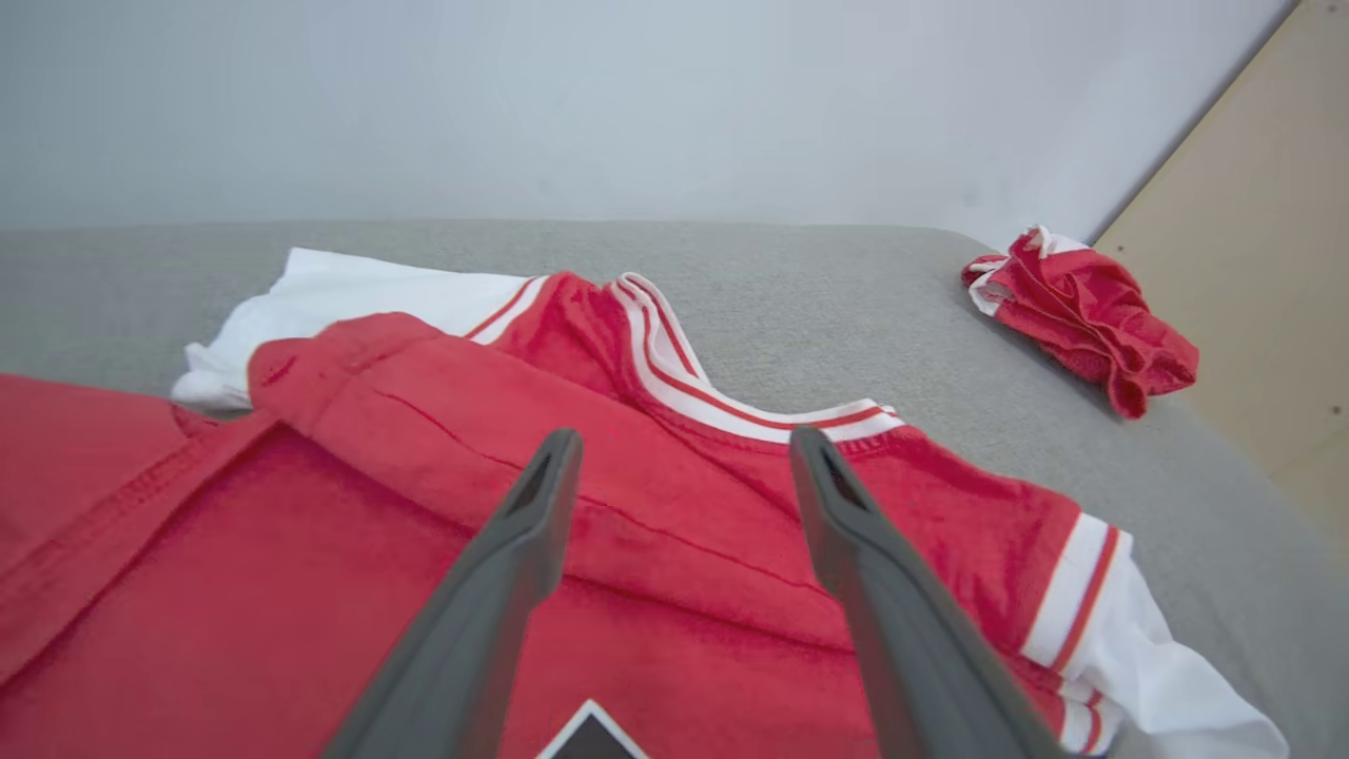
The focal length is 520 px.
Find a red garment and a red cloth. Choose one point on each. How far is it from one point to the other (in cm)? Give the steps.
Red garment: at (307, 512), depth ≈ 16.2 cm
Red cloth: at (1051, 288), depth ≈ 36.9 cm
Gap across the image ≈ 40.3 cm
Depth gap = 36.9 - 16.2 = 20.7 cm
Distance = √(gap across the image² + depth gap²) = √(40.3² + 20.7²) = 45.3 cm
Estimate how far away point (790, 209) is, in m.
0.782
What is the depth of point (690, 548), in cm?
16.3
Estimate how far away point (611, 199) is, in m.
0.631
